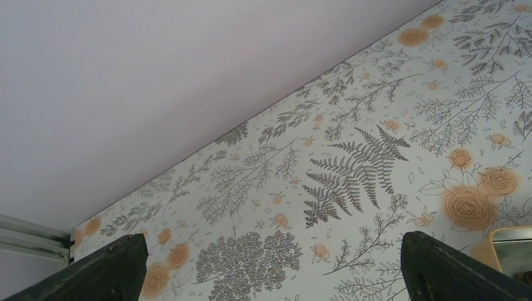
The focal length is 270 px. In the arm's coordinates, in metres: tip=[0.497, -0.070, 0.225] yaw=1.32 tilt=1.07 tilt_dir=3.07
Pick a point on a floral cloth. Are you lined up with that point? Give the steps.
Floral cloth: pixel (384, 155)
Spot straight below the gripper: below the picture
Offset right in the picture ≈ 0.074 m
Offset up in the picture ≈ 0.153 m
Picture right, in the arm's axes = (cos(yaw), sin(yaw)) = (cos(1.32), sin(1.32)) = (0.248, 0.969)
Picture up, in the arm's axes = (-sin(yaw), cos(yaw)) = (-0.969, 0.248)
Move = offset right * picture right + offset up * picture up = 0.074 * (0.248, 0.969) + 0.153 * (-0.969, 0.248) = (-0.130, 0.110) m
Goal = tip + move = (0.497, -0.070) + (-0.130, 0.110) = (0.367, 0.040) m
Distance to move = sqrt((-0.130)^2 + 0.110^2) = 0.170 m
Lined up (within 0.02 m)? 0.170 >= 0.02, so no
